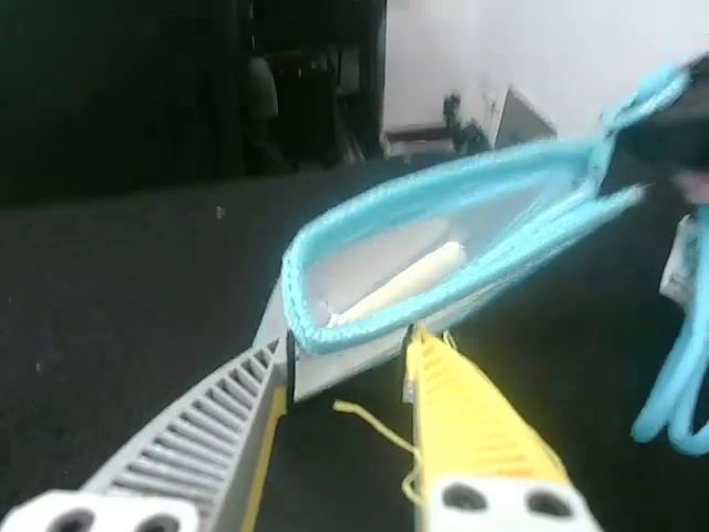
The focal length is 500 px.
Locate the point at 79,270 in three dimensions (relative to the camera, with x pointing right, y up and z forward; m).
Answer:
(-0.225, -0.010, 0.434)

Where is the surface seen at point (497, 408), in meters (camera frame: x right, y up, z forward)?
(0.032, -0.030, 0.103)

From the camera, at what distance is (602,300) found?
1.238 ft

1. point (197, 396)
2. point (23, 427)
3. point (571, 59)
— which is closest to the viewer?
point (197, 396)

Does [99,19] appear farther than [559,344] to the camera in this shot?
Yes

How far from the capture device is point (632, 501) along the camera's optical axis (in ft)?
0.880

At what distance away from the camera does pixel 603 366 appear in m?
0.334

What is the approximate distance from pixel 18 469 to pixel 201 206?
0.886 feet

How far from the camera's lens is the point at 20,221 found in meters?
0.494

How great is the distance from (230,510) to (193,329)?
0.304 metres

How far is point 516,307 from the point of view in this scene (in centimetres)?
37.7

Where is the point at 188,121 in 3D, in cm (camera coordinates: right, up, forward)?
(-21.7, 19.5, 71.5)

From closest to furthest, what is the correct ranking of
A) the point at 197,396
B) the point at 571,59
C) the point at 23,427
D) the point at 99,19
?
the point at 197,396 → the point at 23,427 → the point at 99,19 → the point at 571,59

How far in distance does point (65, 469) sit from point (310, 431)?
0.478 feet

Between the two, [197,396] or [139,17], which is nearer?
[197,396]

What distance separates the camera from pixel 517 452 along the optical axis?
0.090 meters

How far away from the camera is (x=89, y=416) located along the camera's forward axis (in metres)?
0.325

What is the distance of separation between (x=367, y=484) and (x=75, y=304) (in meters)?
0.272

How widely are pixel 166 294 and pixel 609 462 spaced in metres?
0.328

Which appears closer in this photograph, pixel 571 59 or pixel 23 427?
pixel 23 427

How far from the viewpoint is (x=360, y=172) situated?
52.7 cm

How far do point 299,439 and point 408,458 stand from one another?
0.215ft

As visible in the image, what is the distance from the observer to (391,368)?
1.113 feet
